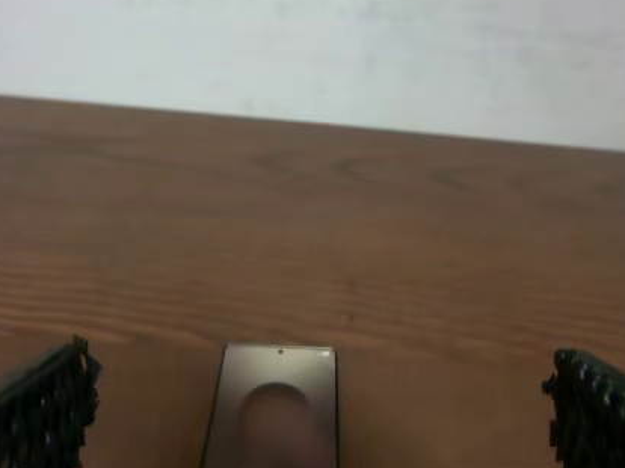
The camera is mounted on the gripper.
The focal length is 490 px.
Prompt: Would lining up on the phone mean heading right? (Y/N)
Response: N

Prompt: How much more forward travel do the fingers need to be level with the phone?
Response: ~13.3 cm

